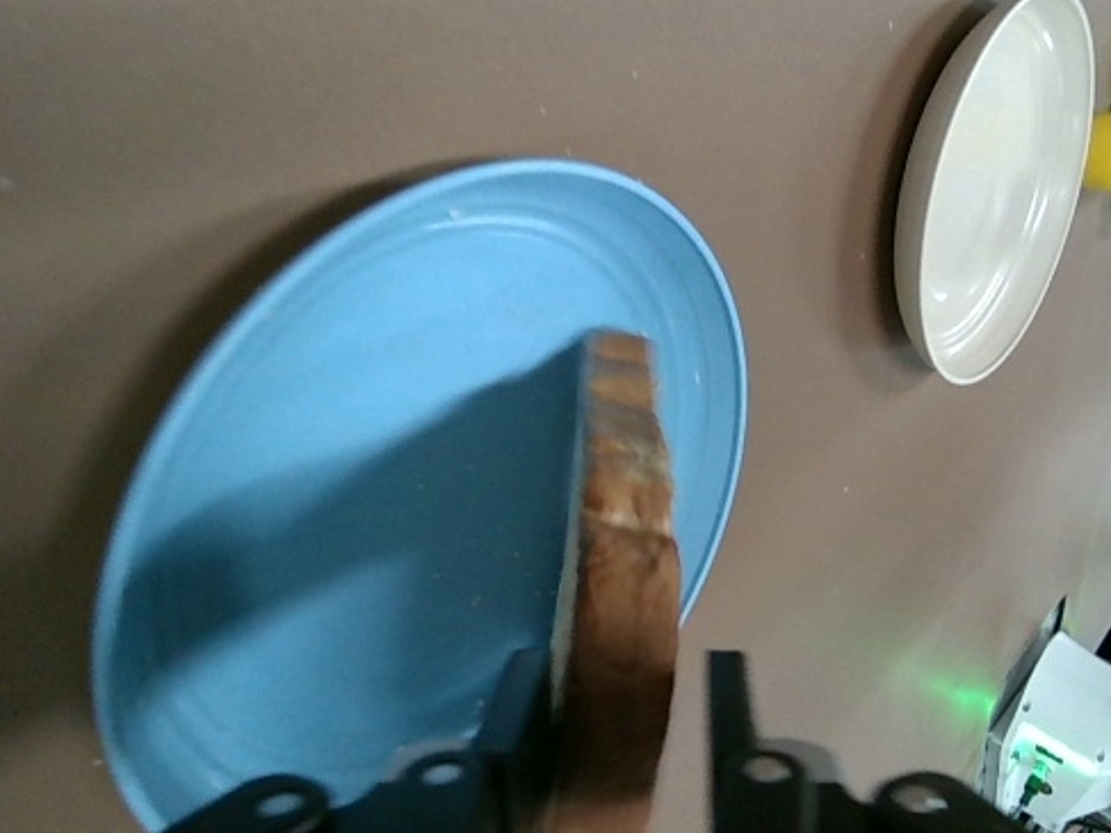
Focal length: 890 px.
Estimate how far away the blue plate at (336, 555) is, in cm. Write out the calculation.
Physical size: about 18.9 cm
Opposite edges: (94, 652), (730, 298)
Size in the image = sqrt((730 - 94)^2 + (652 - 298)^2) = 728 px
Depth = focal length * physical size / size in the image = 890 * 18.9 / 728 = 23.1 cm
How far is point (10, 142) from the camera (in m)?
0.15
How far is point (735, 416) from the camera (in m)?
0.30
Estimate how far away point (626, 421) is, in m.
0.19
